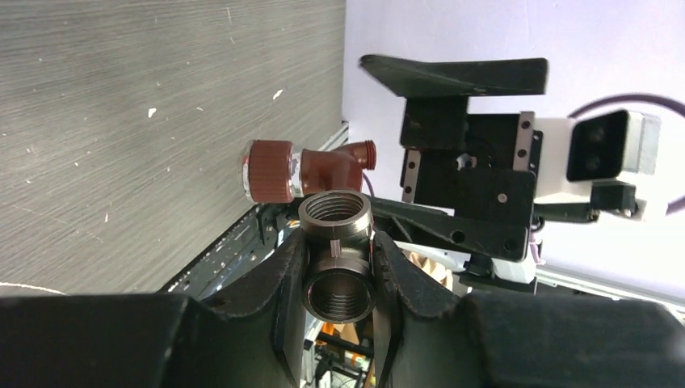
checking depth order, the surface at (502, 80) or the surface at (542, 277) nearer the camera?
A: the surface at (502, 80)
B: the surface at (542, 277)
A: the surface at (502, 80)
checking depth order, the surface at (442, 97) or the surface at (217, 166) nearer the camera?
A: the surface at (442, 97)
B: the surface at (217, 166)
A: the surface at (442, 97)
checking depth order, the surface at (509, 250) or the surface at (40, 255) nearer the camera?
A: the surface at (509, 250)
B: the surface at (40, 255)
A: the surface at (509, 250)
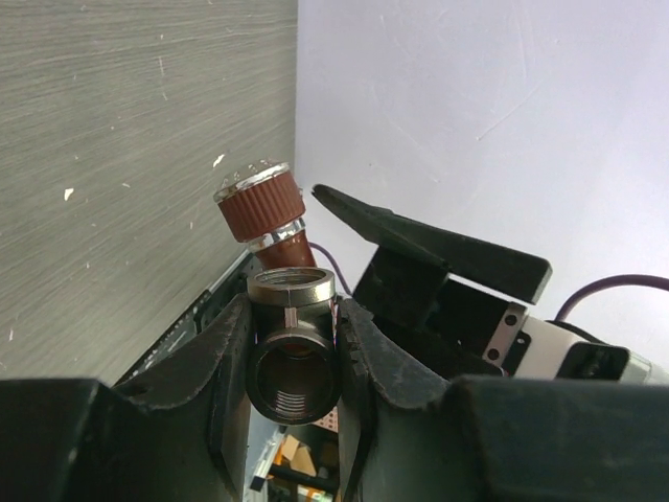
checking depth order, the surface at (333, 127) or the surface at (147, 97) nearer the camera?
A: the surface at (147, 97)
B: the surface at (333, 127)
A: the surface at (147, 97)
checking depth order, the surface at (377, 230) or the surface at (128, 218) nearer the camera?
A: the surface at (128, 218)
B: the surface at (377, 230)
B: the surface at (377, 230)
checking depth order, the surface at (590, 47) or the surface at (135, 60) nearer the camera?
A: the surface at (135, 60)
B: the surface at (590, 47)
A: the surface at (135, 60)
